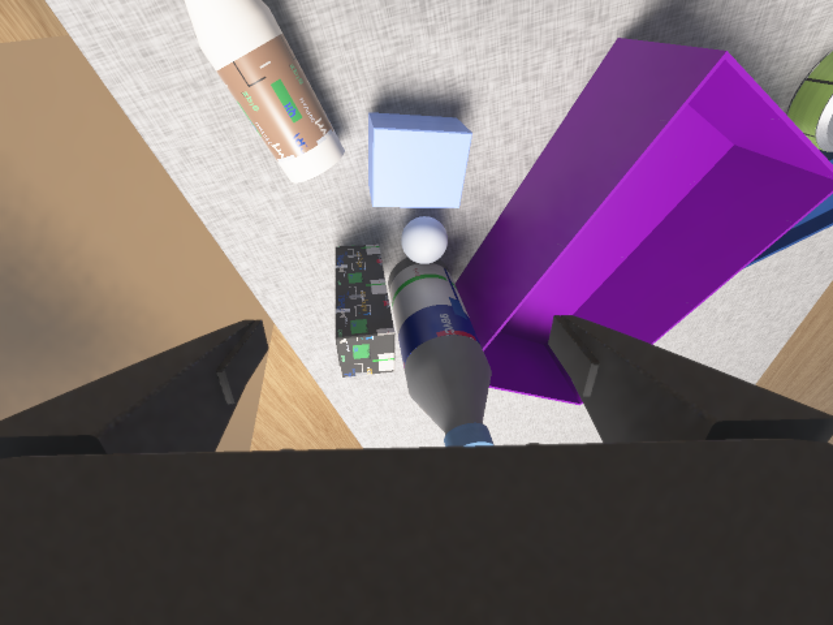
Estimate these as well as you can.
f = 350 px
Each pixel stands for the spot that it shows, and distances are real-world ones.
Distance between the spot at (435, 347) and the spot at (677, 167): 11in
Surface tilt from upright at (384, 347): 90°
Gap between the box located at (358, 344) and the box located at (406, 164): 2in
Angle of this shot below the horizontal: 48°
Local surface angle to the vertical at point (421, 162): 90°
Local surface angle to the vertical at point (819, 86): 0°
